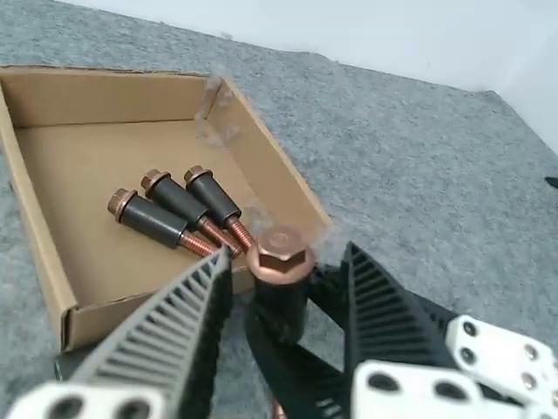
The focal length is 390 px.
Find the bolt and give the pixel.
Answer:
[279,252]

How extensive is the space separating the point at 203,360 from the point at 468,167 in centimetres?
49.8

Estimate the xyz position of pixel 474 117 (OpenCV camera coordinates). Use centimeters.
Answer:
(31.0, -15.2, 62.3)

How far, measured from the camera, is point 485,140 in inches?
22.91

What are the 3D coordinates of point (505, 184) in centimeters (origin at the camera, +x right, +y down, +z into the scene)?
(29.5, -3.8, 51.4)

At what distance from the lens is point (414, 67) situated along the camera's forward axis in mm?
644

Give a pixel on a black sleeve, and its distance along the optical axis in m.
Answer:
(281, 306), 0.130 m

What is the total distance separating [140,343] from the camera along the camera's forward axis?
9.1 centimetres

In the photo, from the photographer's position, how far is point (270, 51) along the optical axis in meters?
0.51

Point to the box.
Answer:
(122,316)

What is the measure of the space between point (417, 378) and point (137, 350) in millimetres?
59

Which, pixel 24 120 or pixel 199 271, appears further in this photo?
pixel 24 120

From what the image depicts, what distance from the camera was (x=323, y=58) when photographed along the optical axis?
55.1 centimetres

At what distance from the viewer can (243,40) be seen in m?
0.50

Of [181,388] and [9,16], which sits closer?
[181,388]

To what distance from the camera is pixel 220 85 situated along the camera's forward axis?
34.0 centimetres

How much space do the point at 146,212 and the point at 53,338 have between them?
0.285 ft

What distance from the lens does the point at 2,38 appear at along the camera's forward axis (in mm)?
349

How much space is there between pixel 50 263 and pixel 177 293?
0.357ft
